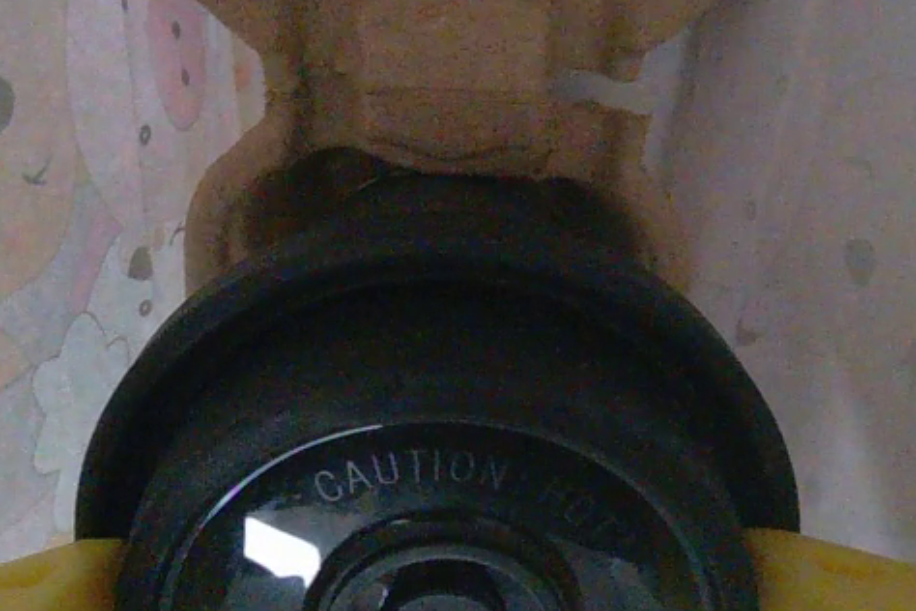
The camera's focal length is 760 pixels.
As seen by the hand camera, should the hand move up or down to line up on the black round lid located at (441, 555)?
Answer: Up
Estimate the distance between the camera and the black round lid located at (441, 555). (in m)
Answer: Around 0.074m
